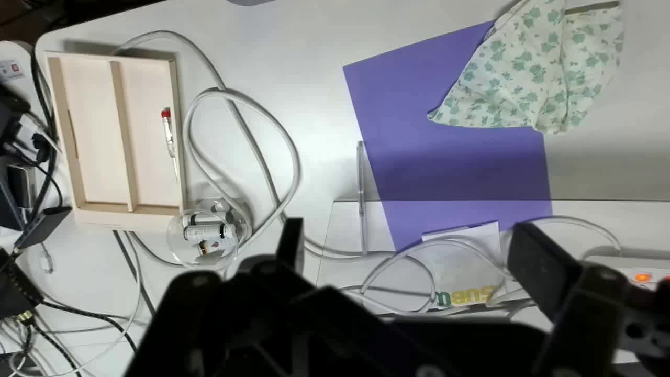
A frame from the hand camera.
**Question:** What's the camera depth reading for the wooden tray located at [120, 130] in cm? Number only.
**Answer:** 61.2

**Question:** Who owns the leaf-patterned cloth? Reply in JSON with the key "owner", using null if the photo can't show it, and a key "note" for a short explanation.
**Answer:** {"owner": null, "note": "The photo can't show who owns the cloth."}

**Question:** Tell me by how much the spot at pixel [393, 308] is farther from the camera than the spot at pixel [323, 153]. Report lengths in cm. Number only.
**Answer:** 10.0

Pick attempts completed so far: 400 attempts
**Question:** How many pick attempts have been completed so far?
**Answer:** So far, 400 pick attempts have been completed.

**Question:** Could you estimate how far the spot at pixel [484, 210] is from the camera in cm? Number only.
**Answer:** 62.5

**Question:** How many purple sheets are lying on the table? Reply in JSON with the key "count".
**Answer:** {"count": 1}

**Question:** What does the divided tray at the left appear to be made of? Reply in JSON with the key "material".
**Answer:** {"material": "wood"}

